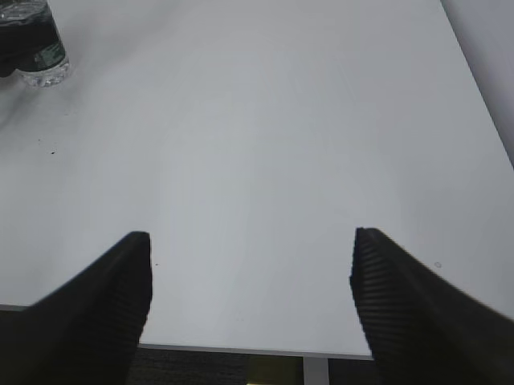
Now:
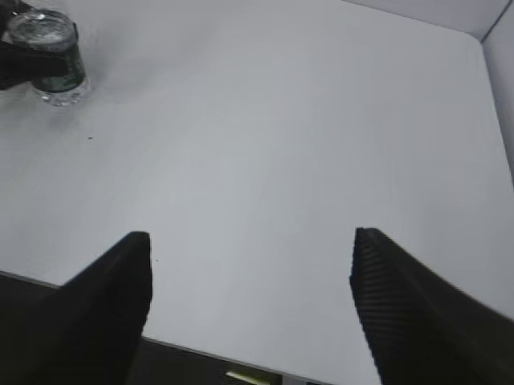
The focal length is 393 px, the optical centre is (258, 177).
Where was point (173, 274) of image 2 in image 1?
[162, 272]
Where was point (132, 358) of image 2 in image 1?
on the gripper
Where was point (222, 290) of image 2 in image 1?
[217, 279]
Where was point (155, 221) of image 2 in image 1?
[135, 222]
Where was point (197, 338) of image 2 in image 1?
[198, 332]
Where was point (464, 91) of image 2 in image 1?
[430, 42]
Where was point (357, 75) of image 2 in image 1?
[321, 45]
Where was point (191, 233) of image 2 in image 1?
[175, 227]
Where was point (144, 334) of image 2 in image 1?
[141, 339]
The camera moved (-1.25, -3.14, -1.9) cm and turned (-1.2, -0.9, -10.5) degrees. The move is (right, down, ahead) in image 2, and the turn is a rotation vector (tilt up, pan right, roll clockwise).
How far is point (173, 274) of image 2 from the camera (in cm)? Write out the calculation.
Match in image 1: (162, 272)
Lens distortion: small
Corrected for the turn = (162, 272) rotated by (1.2, 0.9, 10.5) degrees = (154, 245)
Parallax in y = 245 - 274 = -29 px
Pixels from centre = 245 - 177 = 68 px
Depth = (focal length * move down - pixels from centre * move ahead) / parallax = (393 * (-3.14) - 68 * (-1.9)) / (-29) = (-1234.02 - (-129.2)) / (-29) = -1104.82 / (-29) = 38.1 cm
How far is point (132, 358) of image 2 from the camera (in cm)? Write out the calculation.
Match in image 1: it moves with the camera, so can't triangulate
Depth ≈ 10.6 cm
